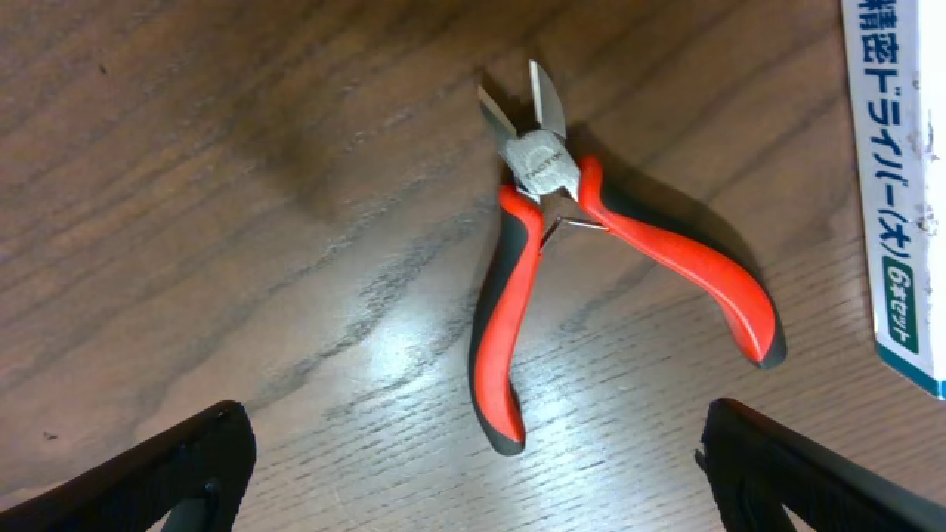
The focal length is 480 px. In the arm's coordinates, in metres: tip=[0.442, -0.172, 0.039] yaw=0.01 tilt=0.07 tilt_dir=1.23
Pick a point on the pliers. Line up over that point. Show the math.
Pliers: pixel (534, 152)
Where the gripper would land: (465, 332)
Gap right in the image: about 0.015 m
Gap up in the image: about 0.050 m
Image right, in the arm's axes = (cos(yaw), sin(yaw)) = (cos(0.01), sin(0.01)) = (1.000, 0.010)
Image up, in the arm's axes = (-sin(yaw), cos(yaw)) = (-0.010, 1.000)
Move = gap right * image right + gap up * image up = 0.015 * (1.000, 0.010) + 0.050 * (-0.010, 1.000) = (0.014, 0.050) m
Goal = tip + move = (0.442, -0.172) + (0.014, 0.050) = (0.456, -0.122) m
Distance to move = sqrt(0.014^2 + 0.050^2) = 0.052 m
Lined up already (within 0.02 m)? 0.052 >= 0.02, so no
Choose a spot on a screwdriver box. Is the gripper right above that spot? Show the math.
Screwdriver box: pixel (895, 36)
Where the gripper would land: (465, 332)
Gap right in the image: about 0.087 m
Gap up in the image: about 0.075 m
Image right, in the arm's axes = (cos(yaw), sin(yaw)) = (cos(0.01), sin(0.01)) = (1.000, 0.010)
Image up, in the arm's axes = (-sin(yaw), cos(yaw)) = (-0.010, 1.000)
Move = gap right * image right + gap up * image up = 0.087 * (1.000, 0.010) + 0.075 * (-0.010, 1.000) = (0.086, 0.076) m
Goal = tip + move = (0.442, -0.172) + (0.086, 0.076) = (0.528, -0.096) m
Distance to move = sqrt(0.086^2 + 0.076^2) = 0.115 m
Lined up (within 0.02 m)? 0.115 >= 0.02, so no
